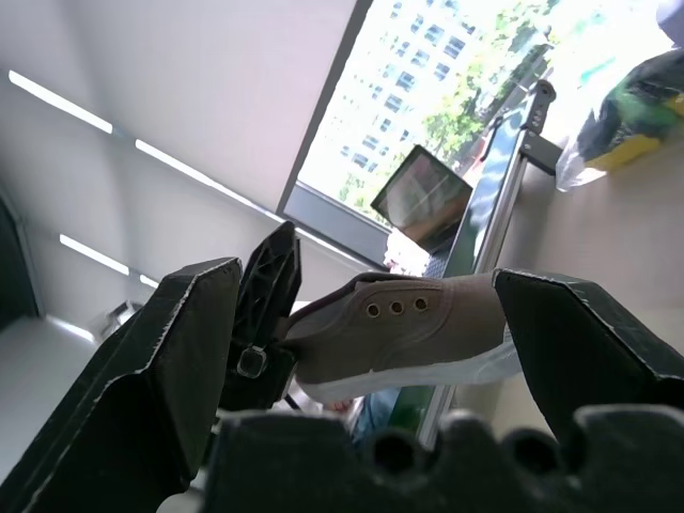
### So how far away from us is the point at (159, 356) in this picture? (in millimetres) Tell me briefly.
The point at (159, 356) lies at roughly 60 mm from the camera.

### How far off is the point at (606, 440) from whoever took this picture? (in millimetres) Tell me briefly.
In camera coordinates, the point at (606, 440) has a depth of 50 mm.

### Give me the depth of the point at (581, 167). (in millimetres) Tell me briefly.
In camera coordinates, the point at (581, 167) has a depth of 415 mm.

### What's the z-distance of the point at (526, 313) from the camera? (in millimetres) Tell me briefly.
The z-distance from the camera to the point at (526, 313) is 91 mm.

